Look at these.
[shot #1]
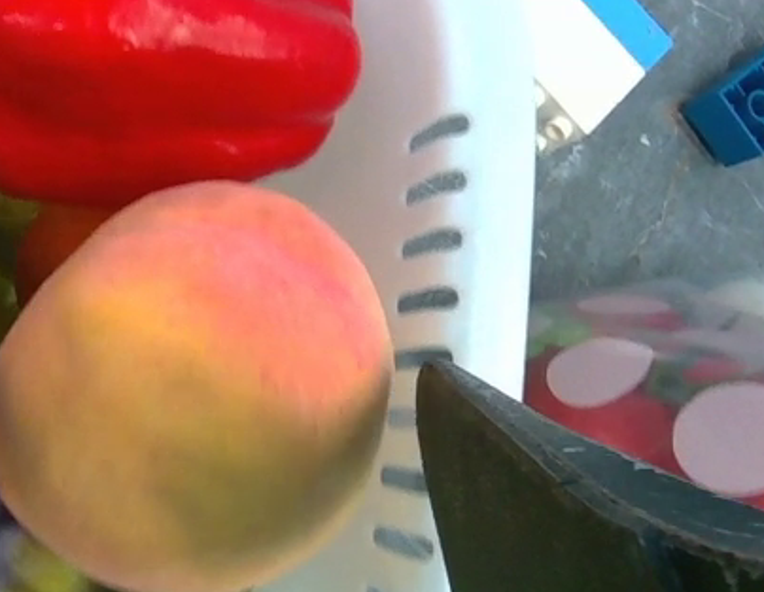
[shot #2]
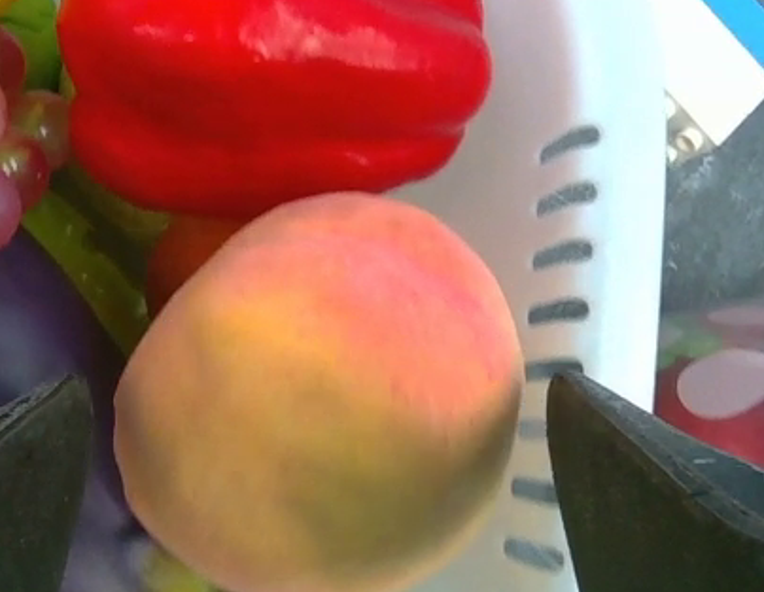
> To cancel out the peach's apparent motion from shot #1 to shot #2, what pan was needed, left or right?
right
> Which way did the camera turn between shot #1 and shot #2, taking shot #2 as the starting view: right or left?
right
